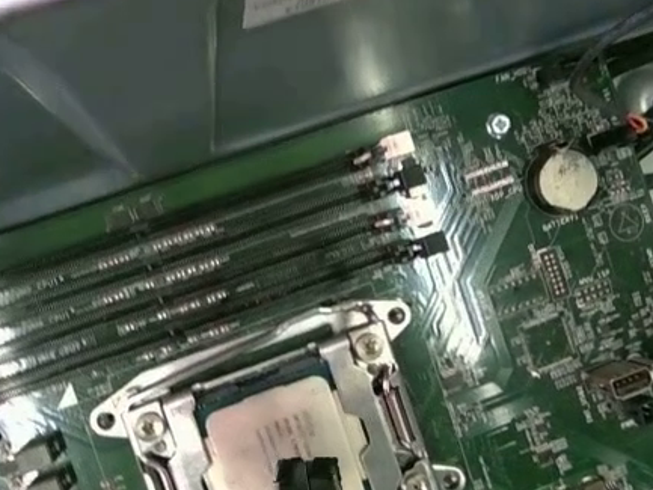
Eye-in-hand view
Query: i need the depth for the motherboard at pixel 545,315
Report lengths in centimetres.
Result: About 20.3cm
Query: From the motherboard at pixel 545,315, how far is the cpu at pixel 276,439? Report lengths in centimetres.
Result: About 9.7cm
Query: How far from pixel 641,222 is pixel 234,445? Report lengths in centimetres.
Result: About 15.3cm
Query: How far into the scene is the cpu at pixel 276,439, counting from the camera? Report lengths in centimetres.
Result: About 17.7cm
